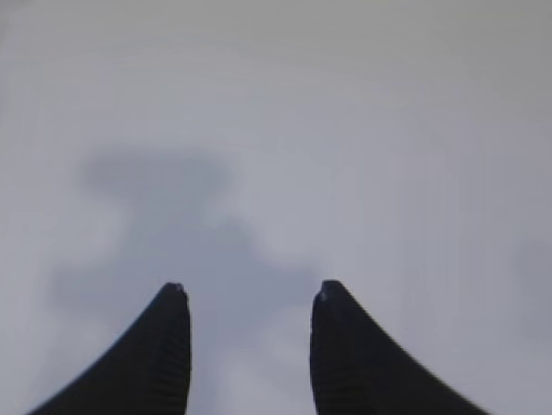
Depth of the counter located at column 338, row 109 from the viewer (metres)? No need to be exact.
0.39 m
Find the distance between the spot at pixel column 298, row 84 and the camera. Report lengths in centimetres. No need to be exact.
40 cm
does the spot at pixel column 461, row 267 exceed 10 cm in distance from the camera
yep
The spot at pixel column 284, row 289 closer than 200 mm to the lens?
nope
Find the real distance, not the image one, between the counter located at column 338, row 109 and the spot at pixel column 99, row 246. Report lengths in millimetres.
195 mm
